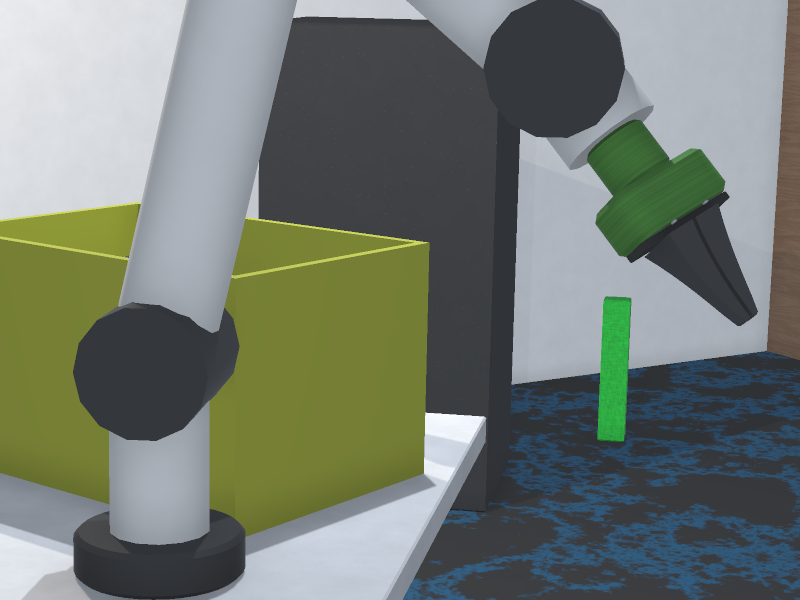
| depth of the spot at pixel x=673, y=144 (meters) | 5.1 |
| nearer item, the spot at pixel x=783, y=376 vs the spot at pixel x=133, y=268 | spot at pixel x=133, y=268 |
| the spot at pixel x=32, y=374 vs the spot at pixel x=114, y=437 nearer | spot at pixel x=114, y=437 |
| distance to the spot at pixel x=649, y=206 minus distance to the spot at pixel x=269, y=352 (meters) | -0.2 |
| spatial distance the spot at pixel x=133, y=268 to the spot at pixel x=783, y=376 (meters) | 4.0 |
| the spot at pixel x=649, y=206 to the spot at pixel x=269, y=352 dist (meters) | 0.4 |
